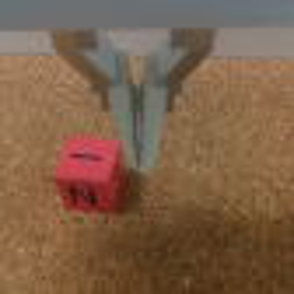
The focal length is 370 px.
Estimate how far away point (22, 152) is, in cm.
28.2
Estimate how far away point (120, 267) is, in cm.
21.8
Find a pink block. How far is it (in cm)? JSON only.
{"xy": [89, 173], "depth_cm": 21.9}
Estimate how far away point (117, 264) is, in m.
0.219
